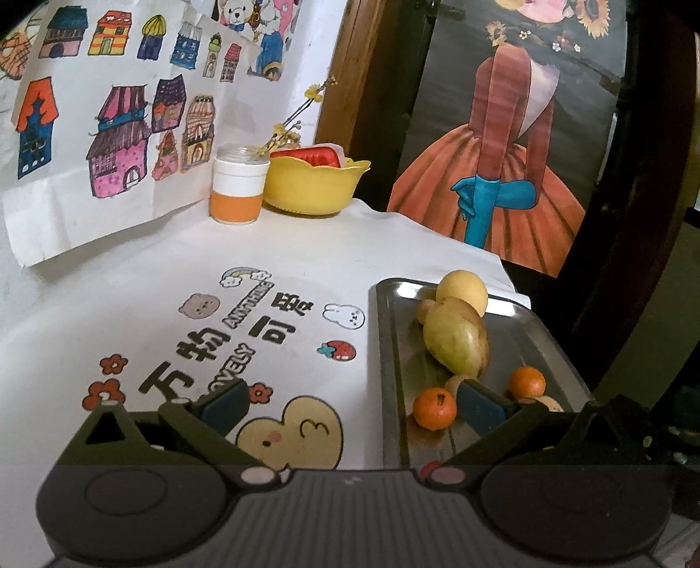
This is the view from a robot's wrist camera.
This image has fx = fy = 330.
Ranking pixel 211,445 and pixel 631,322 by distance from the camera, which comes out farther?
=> pixel 631,322
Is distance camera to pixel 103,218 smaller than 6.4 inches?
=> No.
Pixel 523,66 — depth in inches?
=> 24.3
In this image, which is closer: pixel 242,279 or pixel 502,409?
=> pixel 502,409
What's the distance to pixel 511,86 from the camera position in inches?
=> 25.8
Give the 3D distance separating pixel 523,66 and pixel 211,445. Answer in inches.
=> 39.7
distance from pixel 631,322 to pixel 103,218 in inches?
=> 42.3
